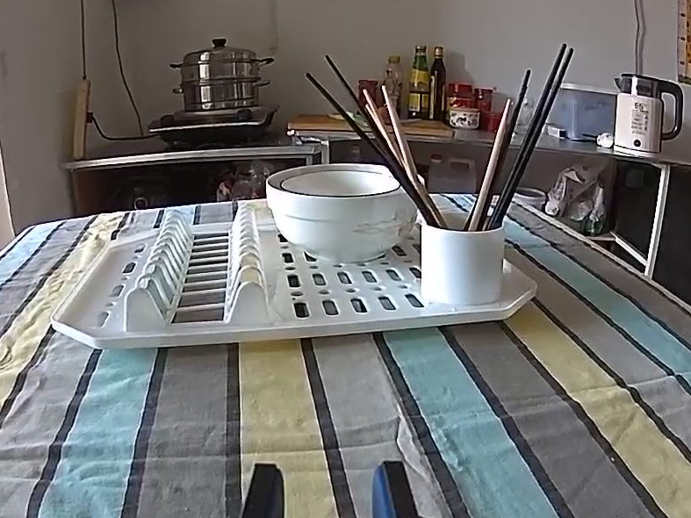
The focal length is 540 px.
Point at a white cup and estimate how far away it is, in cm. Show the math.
Location: (462, 264)
Endpoints: (421, 262), (502, 268)
Size in the image = √((502 - 421)² + (268 - 262)²) = 81 px
Real size ≈ 6.5 cm
Depth = focal length · real size / size in the image = 540 · 6.5 / 81 = 43.3 cm
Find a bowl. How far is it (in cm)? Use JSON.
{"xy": [344, 212], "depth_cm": 45.8}
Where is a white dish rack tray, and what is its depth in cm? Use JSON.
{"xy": [189, 276], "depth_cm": 48.8}
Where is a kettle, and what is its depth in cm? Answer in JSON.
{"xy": [642, 133], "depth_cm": 124.9}
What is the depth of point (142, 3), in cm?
155.1
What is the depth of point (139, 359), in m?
0.36
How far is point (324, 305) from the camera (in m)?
0.43
